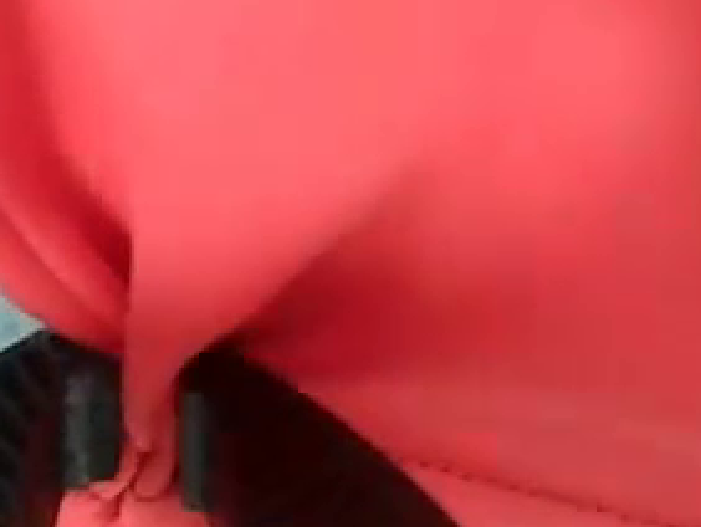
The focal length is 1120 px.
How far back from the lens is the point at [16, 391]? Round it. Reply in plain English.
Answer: The distance from the camera to the point at [16, 391] is 0.11m.
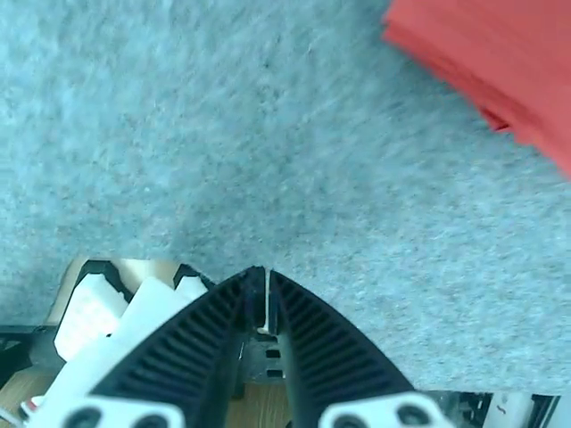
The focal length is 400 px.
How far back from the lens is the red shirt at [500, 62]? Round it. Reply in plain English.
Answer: The distance from the camera to the red shirt at [500, 62] is 0.14m.
